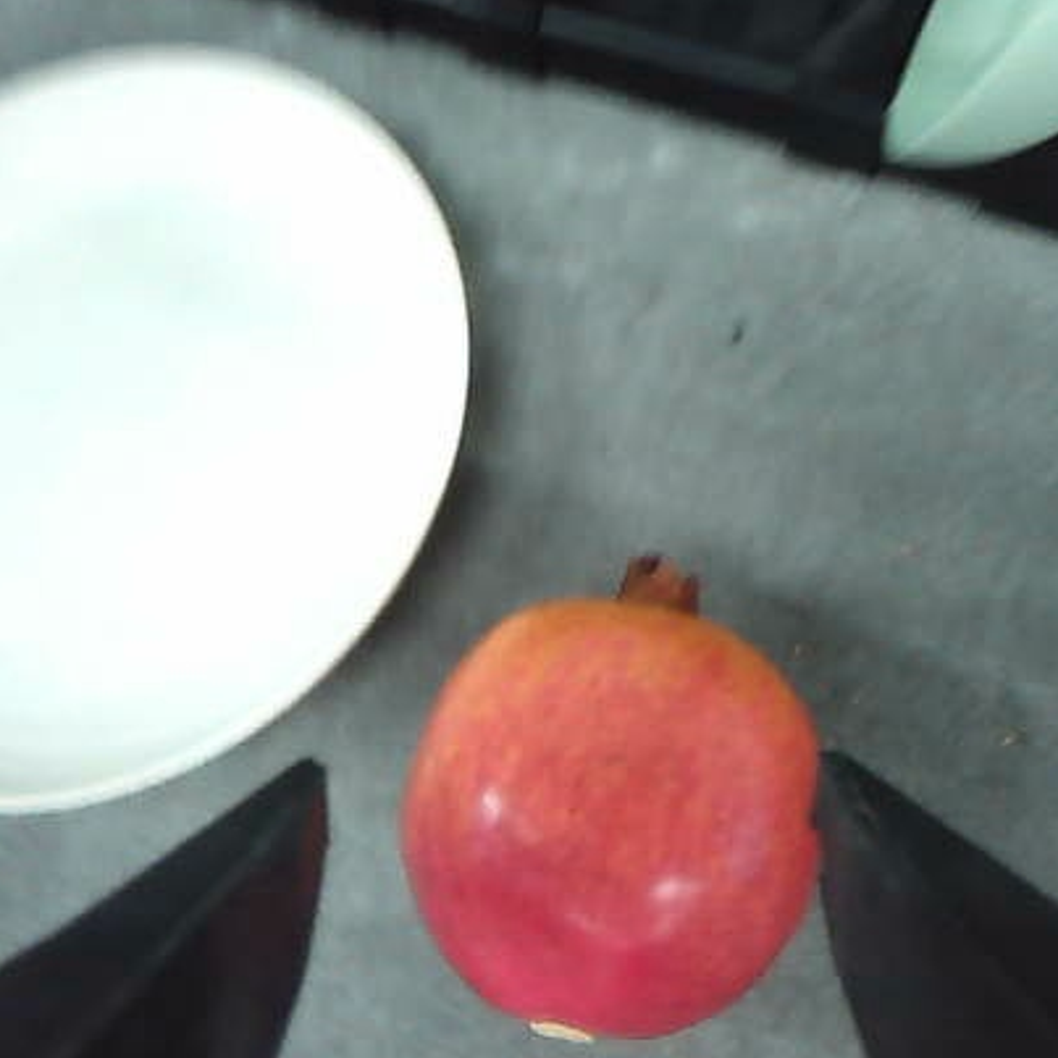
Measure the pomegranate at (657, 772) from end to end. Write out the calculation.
Real size ≈ 7.4 cm
Edge pixels: (454, 964), (770, 667)
Size in pixels = √((770 − 454)² + (964 − 667)²) = 434 px
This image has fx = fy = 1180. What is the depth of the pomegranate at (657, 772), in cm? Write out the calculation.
Distance from the camera = focal length × real size / size in pixels = 1180 × 7.4 / 434 = 20.1 cm
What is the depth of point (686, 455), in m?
0.283
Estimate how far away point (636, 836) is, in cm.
18.7
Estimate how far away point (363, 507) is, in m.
0.287
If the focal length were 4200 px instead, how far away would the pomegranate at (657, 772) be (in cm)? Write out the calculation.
Distance from the camera = focal length × real size / size in pixels = 4200 × 7.4 / 434 = 71.6 cm
